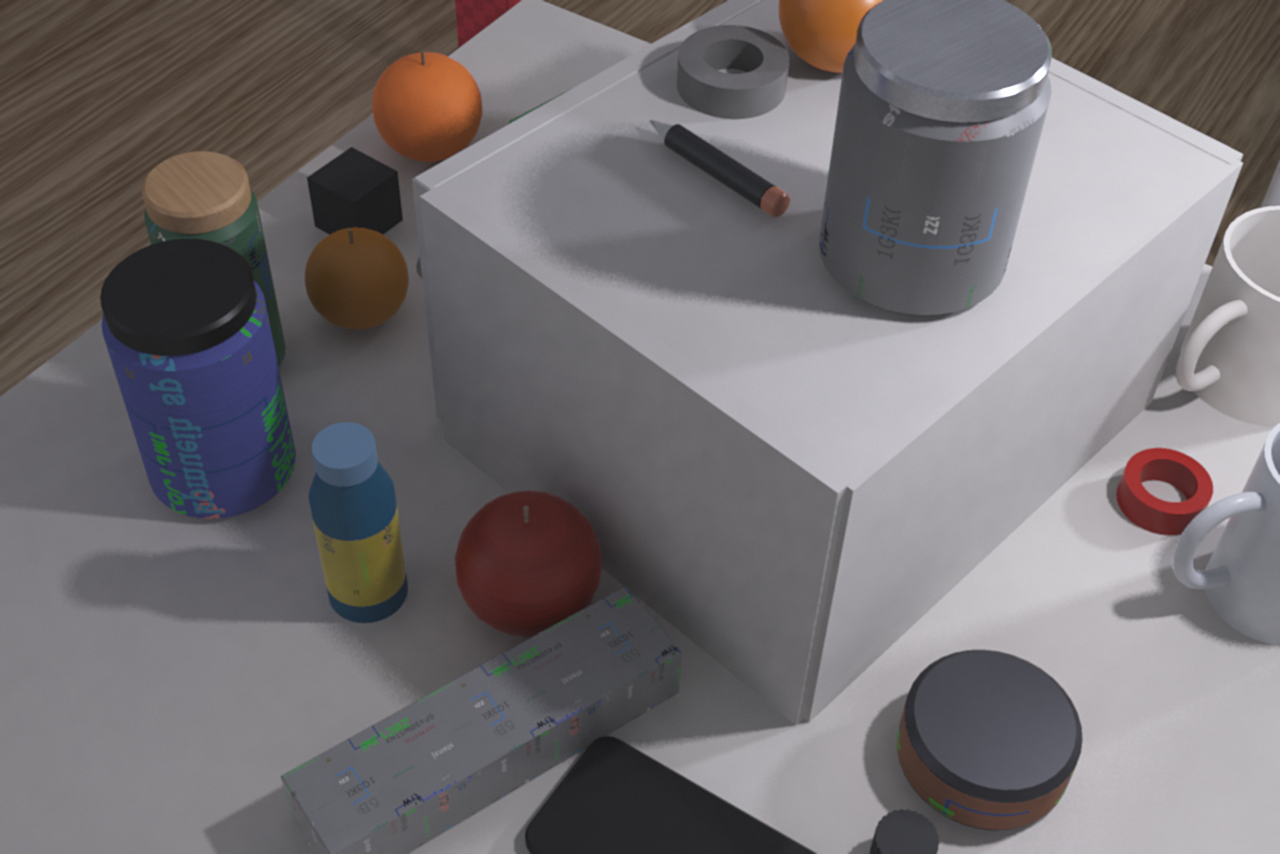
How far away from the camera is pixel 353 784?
0.722 metres

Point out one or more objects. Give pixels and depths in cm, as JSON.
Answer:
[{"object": "jar", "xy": [933, 151], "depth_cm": 65.9}, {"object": "can", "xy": [988, 739], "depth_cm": 75.0}]

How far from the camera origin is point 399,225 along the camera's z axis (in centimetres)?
104.5

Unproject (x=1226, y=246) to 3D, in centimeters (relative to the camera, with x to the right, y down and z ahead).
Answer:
(33.6, -10.4, 90.7)

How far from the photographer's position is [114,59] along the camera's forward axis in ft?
8.043

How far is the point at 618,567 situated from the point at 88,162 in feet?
5.574

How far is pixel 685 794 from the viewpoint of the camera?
0.756m

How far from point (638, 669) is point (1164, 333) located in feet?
1.185

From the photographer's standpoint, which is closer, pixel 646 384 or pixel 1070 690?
pixel 646 384

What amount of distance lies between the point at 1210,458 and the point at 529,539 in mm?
413

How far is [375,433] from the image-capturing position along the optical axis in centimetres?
91.9

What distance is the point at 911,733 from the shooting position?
0.754 meters

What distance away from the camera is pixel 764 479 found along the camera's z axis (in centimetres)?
69.5

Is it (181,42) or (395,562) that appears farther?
(181,42)

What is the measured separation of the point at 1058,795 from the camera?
750 mm

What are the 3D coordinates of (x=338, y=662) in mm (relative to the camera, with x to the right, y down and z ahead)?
(-155, 121, 812)

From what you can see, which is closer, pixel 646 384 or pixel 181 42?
pixel 646 384

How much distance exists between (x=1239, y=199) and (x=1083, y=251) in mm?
1668
